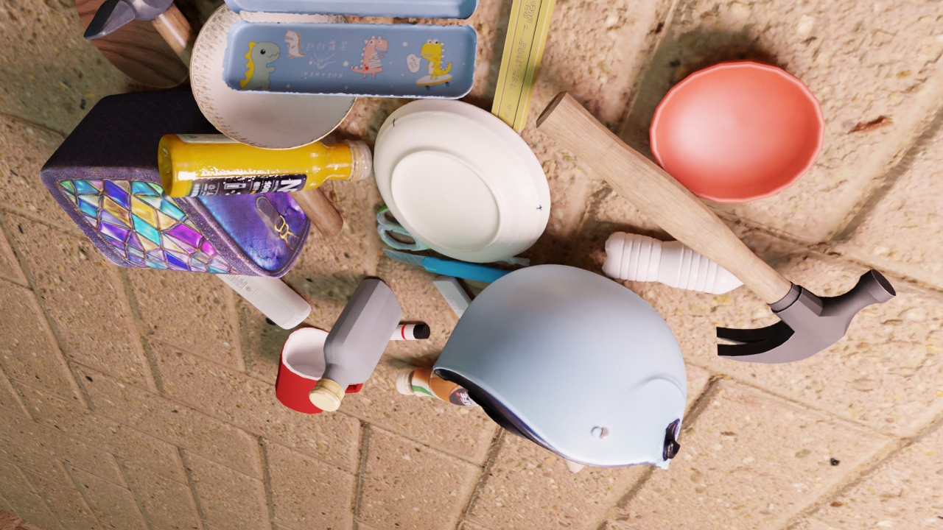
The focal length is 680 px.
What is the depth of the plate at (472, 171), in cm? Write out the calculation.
Opposite edges: (375, 180), (547, 180)
True size ≈ 16.1 cm
Size in the image = 547 - 375 = 172 px
Depth = focal length · true size / size in the image = 680 · 16.1 / 172 = 63.7 cm
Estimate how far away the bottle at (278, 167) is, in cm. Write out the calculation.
Opposite edges: (158, 165), (372, 165)
True size ≈ 19.5 cm
Size in the image = 372 - 158 = 214 px
Depth = focal length · true size / size in the image = 680 · 19.5 / 214 = 62.0 cm
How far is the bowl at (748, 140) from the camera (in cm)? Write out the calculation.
Opposite edges: (649, 131), (823, 131)
True size ≈ 13.3 cm
Size in the image = 823 - 649 = 174 px
Depth = focal length · true size / size in the image = 680 · 13.3 / 174 = 52.0 cm
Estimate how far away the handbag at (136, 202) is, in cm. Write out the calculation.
Opposite edges: (105, 98), (279, 277)
True size ≈ 26.7 cm
Size in the image = √((279 - 105)² + (277 - 98)²) = 250 px
Depth = focal length · true size / size in the image = 680 · 26.7 / 250 = 72.6 cm
